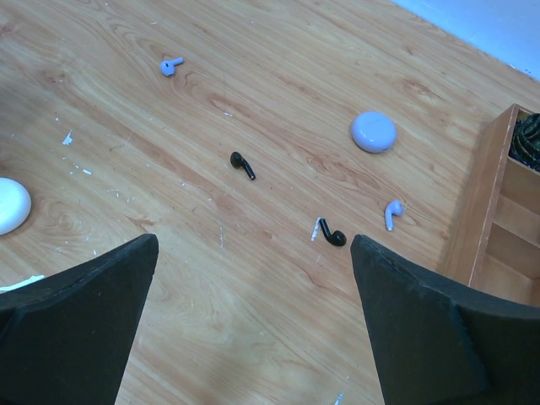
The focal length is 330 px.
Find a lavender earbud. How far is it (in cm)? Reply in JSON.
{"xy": [172, 65], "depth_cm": 36.6}
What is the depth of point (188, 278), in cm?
27.5
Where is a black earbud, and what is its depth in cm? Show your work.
Position in the image: (244, 164)
Opposite edges: (231, 155), (254, 178)
Size in pixels = sqrt((254 - 231)**2 + (178 - 155)**2) = 33 px
True size ~ 3.2 cm
Depth = focal length * true size / size in pixels = 330 * 3.2 / 33 = 32.0 cm
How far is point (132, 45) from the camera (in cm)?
38.1
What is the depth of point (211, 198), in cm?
31.0
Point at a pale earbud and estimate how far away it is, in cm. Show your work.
Position in the image: (392, 213)
Opposite edges: (385, 225), (399, 200)
Size in pixels = sqrt((399 - 385)**2 + (225 - 200)**2) = 29 px
True size ~ 2.9 cm
Depth = focal length * true size / size in pixels = 330 * 2.9 / 29 = 33.0 cm
